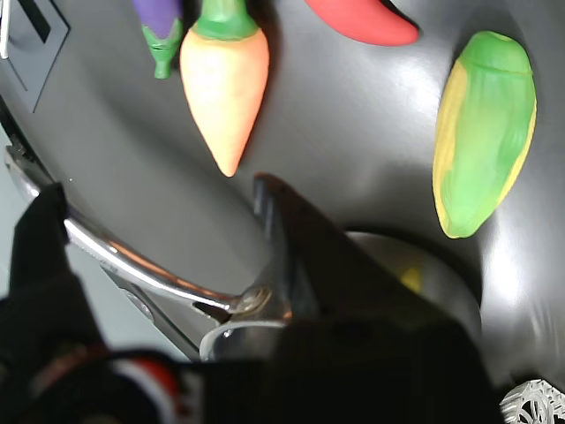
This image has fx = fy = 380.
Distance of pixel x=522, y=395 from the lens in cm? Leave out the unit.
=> 25.0
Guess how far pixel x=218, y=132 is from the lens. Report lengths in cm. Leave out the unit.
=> 23.7
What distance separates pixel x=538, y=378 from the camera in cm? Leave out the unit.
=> 27.3
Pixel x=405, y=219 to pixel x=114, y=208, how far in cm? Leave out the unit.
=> 31.1
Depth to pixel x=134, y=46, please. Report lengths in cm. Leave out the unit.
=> 26.5
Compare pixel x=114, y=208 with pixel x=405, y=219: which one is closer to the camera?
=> pixel x=405, y=219
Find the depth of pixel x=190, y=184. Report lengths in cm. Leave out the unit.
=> 32.4
